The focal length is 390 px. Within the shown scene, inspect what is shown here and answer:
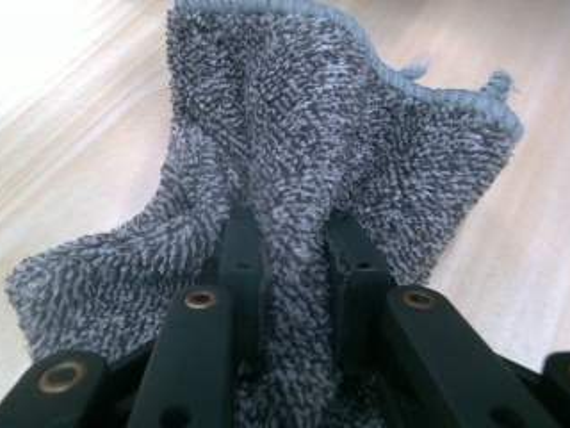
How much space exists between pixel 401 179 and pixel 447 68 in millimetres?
83

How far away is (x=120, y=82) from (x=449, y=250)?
4.97 inches

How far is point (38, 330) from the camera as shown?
8.0 cm

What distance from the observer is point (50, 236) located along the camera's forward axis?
10.9 cm

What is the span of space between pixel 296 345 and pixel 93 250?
0.05 meters

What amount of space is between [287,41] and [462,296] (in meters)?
0.09

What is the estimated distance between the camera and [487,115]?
0.10 m

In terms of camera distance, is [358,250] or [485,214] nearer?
[358,250]

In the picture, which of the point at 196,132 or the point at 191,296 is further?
the point at 196,132

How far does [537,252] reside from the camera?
136 millimetres

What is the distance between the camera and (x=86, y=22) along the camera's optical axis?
14.0 cm

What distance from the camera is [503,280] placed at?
130 millimetres

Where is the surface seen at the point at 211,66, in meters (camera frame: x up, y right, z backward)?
(0.038, -0.019, -0.098)

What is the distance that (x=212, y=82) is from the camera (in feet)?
0.33

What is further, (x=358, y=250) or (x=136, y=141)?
(x=136, y=141)

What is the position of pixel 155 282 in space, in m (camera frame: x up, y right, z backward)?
(-0.016, -0.030, -0.087)

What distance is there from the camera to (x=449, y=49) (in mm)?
165

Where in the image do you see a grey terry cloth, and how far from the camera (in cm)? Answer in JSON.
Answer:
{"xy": [337, 115], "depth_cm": 9.6}
